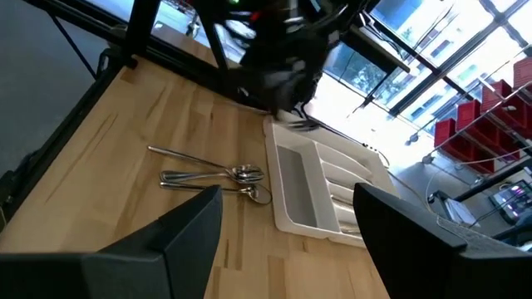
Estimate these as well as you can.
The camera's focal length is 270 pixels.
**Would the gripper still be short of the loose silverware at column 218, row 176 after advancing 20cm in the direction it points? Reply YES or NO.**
YES

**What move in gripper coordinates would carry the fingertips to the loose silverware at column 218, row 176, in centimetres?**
left 9.5 / down 15.2 / forward 32.8

